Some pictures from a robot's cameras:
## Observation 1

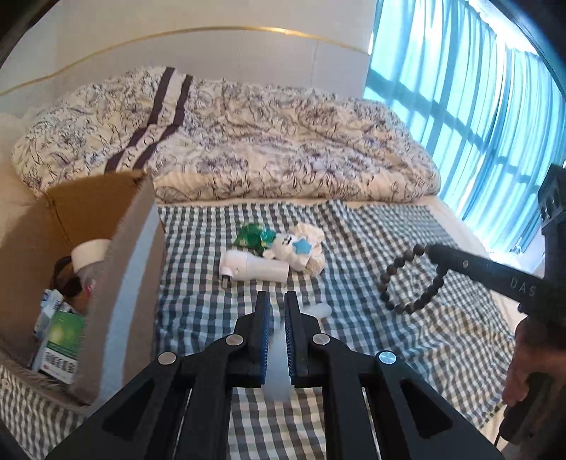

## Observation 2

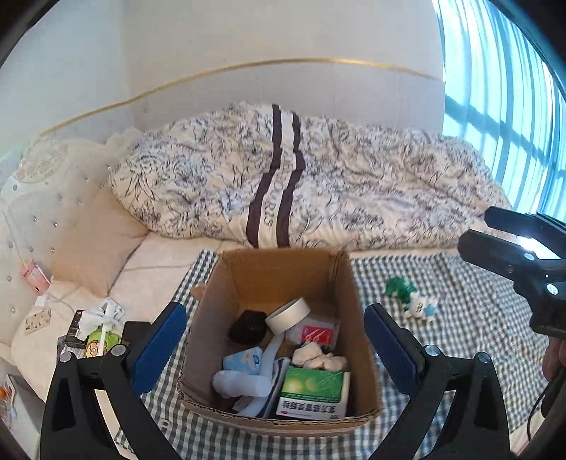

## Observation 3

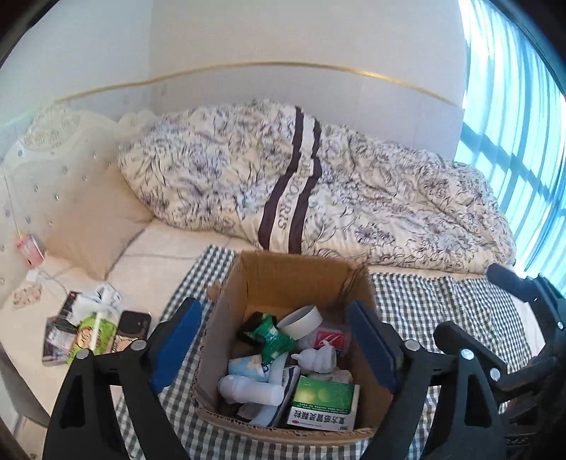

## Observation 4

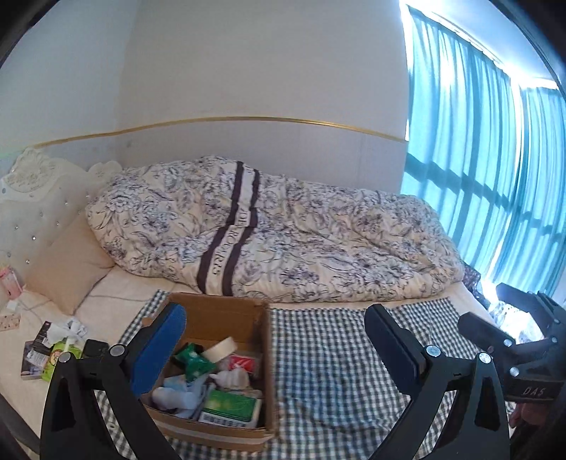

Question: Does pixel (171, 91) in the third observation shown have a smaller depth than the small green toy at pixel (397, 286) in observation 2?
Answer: no

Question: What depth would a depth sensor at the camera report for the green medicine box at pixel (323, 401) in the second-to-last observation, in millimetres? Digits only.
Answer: 226

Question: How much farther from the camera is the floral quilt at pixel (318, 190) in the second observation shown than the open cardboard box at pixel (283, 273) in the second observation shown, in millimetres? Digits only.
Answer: 283

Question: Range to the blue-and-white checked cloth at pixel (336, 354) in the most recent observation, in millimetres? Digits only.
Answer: 467

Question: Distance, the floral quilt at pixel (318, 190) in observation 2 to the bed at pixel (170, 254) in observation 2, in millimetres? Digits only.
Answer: 507

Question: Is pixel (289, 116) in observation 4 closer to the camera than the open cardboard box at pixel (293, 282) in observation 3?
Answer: no

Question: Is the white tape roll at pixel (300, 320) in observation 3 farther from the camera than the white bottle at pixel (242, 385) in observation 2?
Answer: yes

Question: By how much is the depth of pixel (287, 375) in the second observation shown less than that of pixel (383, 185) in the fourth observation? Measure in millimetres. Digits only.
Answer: 1004

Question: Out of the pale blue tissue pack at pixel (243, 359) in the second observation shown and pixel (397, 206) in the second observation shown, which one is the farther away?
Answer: pixel (397, 206) in the second observation shown

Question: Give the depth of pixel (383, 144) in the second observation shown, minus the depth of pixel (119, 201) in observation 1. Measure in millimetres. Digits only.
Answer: 462

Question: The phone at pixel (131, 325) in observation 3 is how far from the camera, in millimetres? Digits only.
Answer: 363

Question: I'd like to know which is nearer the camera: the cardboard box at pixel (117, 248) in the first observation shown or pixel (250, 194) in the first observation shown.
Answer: cardboard box at pixel (117, 248) in the first observation shown

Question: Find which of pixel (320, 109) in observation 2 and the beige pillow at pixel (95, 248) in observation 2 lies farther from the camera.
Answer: pixel (320, 109) in observation 2

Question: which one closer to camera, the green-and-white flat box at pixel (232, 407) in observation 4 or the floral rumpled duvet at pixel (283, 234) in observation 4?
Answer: green-and-white flat box

